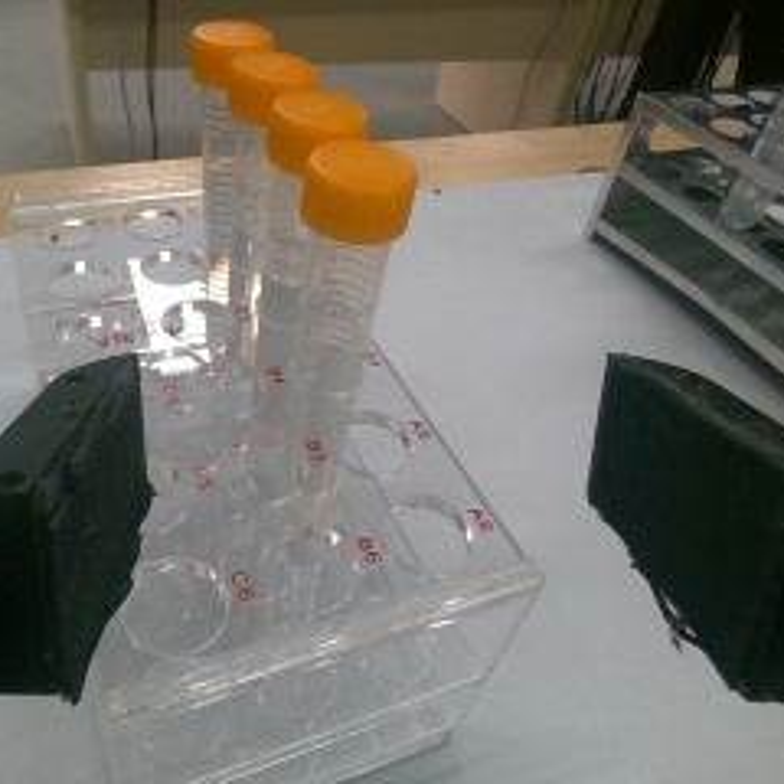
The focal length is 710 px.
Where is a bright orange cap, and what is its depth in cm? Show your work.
Pixel: (315, 119)
Edge pixels: (269, 133), (367, 133)
Size in the image = 367 - 269 = 98 px
Real size ≈ 2.0 cm
Distance = focal length · real size / size in the image = 710 · 2.0 / 98 = 14.5 cm
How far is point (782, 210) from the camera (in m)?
0.30
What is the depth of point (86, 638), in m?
0.08
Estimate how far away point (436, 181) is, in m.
0.43
